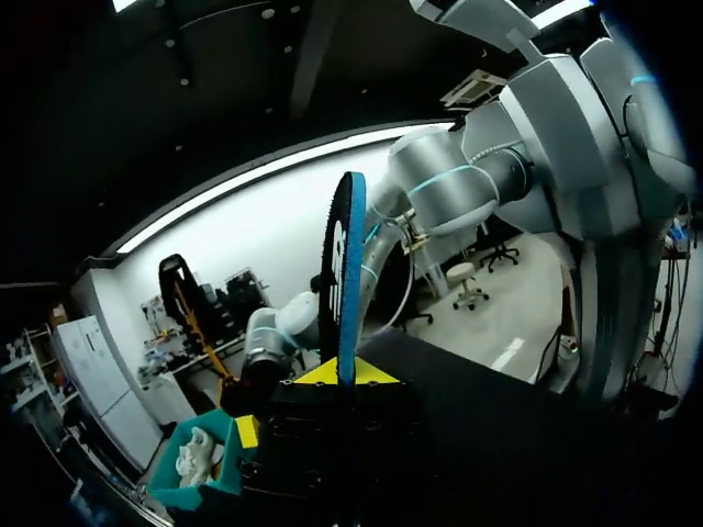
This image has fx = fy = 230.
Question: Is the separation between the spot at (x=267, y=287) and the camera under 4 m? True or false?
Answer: true

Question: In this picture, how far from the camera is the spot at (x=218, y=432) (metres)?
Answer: The camera is 0.564 m from the spot at (x=218, y=432).

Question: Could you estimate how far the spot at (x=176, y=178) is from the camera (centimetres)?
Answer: Looks like 225.0 cm.

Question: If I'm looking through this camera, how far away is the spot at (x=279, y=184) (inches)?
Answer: It's roughly 118.6 in from the lens.

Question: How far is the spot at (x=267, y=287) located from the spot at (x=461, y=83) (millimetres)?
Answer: It's about 4008 mm.

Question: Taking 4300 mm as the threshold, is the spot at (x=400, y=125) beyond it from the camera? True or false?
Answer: false

